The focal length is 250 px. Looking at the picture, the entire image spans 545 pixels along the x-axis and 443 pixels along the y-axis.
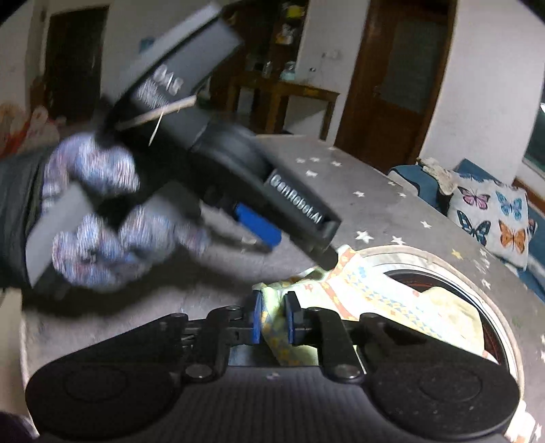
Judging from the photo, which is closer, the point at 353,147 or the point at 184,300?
the point at 184,300

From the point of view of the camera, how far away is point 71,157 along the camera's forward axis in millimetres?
91

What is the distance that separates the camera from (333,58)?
200.3 centimetres

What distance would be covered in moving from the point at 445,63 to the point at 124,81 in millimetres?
2168

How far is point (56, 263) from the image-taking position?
88 mm

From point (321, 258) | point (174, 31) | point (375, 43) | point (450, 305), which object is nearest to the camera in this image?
point (174, 31)

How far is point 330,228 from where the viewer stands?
13.4 cm

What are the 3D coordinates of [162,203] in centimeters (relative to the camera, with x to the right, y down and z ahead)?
(-5.6, -1.7, 12.0)

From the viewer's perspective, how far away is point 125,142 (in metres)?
0.103

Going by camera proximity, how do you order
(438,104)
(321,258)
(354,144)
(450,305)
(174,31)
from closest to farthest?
(174,31) < (321,258) < (450,305) < (438,104) < (354,144)

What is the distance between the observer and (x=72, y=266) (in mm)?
94

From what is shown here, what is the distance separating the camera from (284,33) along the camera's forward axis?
2480mm

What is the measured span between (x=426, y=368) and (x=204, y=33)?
0.525 feet

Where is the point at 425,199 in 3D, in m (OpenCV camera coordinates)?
(0.787, -0.191, 1.121)

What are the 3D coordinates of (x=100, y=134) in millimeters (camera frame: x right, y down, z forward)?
(-84, -50, 96)

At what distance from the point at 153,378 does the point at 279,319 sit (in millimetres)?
120

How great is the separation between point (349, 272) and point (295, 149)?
414 mm

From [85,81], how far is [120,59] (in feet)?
2.195

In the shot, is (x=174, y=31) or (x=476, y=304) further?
(x=476, y=304)

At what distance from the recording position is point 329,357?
0.205ft

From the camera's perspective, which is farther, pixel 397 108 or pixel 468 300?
pixel 397 108

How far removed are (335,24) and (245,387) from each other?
287.3 cm

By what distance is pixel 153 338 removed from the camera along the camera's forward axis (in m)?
0.071
